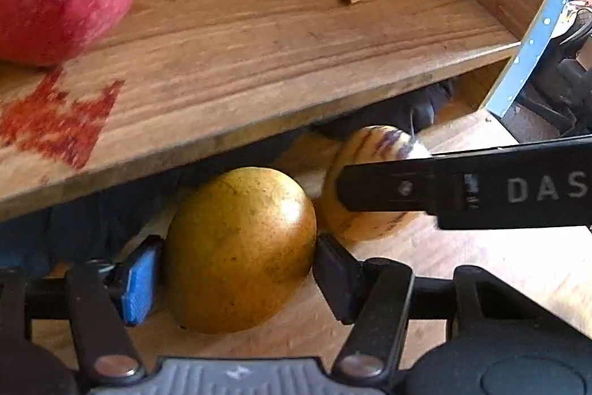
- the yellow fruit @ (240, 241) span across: 5.0 cm
